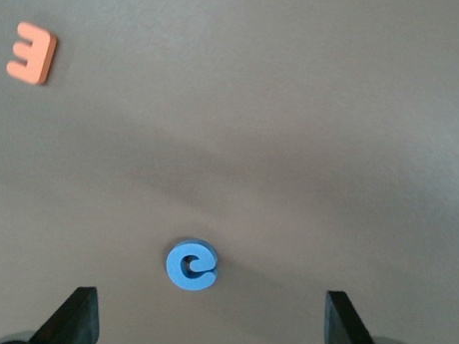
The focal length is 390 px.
Operator: If you stood in front of the camera, facing it, which way, left or right, would you turn your head to look straight at the orange letter at (37,54)? Format: JSON
Robot: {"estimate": "right"}
Operator: Measuring horizontal pixel position from the image's left edge, is the small blue letter at (192,260) nearer to that edge than the orange letter at (37,54)? Format: JSON
Robot: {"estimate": "no"}
